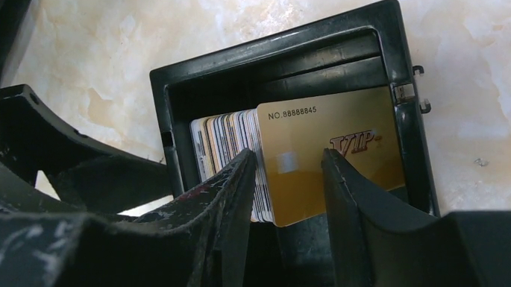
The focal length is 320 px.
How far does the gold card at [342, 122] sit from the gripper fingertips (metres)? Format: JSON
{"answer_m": 0.031}
